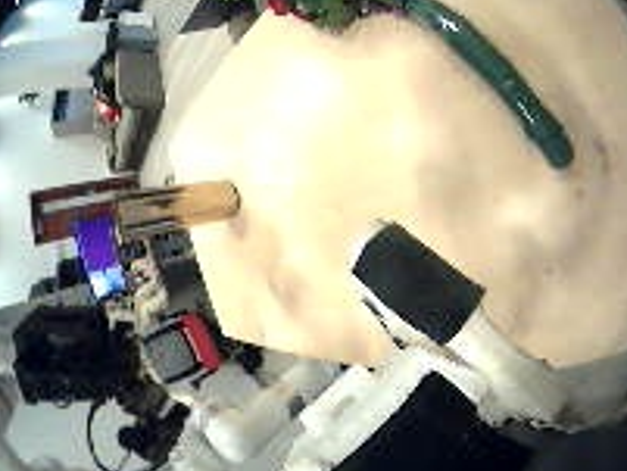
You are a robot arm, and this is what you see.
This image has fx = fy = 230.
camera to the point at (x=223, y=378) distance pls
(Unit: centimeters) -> 196.2 centimeters, roughly.
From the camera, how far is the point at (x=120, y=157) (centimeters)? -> 262.5 centimeters from the camera.
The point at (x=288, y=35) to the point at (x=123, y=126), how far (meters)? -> The distance is about 3.237 meters.
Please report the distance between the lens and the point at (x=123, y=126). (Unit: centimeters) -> Its depth is about 227.9 centimeters.
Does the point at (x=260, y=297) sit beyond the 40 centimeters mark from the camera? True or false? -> true
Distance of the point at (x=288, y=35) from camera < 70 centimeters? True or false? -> true
